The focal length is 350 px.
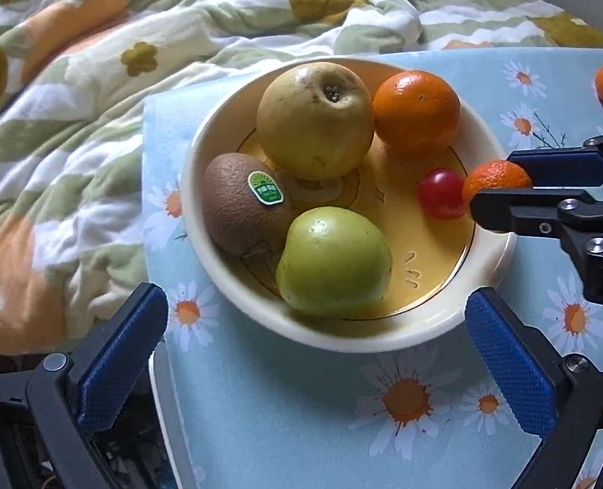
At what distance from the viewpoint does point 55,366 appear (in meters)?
0.069

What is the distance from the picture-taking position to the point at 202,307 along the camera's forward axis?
0.638ft

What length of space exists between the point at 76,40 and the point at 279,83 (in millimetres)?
618

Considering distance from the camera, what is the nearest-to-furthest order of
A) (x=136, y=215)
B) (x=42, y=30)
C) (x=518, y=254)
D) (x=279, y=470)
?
1. (x=279, y=470)
2. (x=518, y=254)
3. (x=136, y=215)
4. (x=42, y=30)

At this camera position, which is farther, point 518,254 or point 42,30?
point 42,30

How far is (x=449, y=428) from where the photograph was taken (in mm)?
168

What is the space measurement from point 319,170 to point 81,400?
0.162 m

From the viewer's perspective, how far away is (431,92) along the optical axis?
0.187 m

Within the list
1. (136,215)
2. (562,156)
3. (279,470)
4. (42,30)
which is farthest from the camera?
(42,30)

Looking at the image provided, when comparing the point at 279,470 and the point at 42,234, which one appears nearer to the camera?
the point at 279,470

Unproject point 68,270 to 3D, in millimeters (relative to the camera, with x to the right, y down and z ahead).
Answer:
(-304, 47, 392)

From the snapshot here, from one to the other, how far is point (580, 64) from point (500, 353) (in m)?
0.441

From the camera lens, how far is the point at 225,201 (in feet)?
0.559

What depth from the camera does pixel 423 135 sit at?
7.64 inches

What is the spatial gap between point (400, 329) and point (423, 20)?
27.96 inches

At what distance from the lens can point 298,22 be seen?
0.562 metres

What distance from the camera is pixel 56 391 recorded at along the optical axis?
2.42 inches

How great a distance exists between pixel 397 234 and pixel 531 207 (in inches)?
3.81

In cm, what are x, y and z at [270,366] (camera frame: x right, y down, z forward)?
(-1.7, 6.6, 18.3)

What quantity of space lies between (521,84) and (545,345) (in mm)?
311

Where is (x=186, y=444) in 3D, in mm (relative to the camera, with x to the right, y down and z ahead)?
(-60, 107, 158)

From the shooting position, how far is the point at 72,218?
416mm

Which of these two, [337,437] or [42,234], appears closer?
[337,437]
